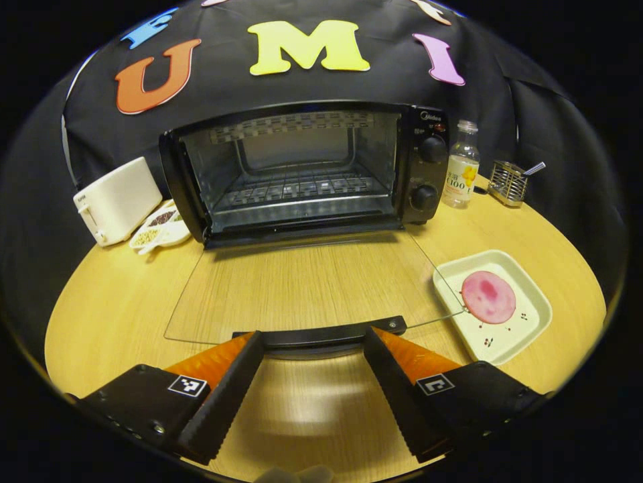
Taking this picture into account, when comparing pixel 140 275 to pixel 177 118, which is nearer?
pixel 140 275

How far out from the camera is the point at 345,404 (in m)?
0.111

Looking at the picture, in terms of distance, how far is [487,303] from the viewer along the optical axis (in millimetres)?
159

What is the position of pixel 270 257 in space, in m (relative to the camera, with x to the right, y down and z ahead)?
(-0.061, 0.022, 0.253)

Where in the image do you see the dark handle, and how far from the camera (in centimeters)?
[321,332], 15.0 centimeters

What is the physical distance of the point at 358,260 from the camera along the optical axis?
0.782 feet

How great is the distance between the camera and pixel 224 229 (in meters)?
0.250

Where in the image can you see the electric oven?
(304, 172)

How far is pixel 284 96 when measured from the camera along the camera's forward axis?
0.415 metres

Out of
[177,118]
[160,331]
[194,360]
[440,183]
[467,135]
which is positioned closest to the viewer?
[194,360]

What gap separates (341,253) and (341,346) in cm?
13.1

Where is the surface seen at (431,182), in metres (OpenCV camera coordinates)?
(0.130, -0.079, 0.219)

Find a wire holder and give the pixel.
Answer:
(508, 182)

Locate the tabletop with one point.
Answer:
(110,315)

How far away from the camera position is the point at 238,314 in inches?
7.29

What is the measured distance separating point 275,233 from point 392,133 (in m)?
0.190

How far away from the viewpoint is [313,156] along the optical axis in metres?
0.397

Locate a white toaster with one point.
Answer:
(116, 199)

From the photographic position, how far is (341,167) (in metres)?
0.373

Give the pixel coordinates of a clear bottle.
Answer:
(461, 164)

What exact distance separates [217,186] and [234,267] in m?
0.134

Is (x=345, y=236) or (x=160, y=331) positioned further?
(x=345, y=236)

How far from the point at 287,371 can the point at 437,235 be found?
10.13 inches
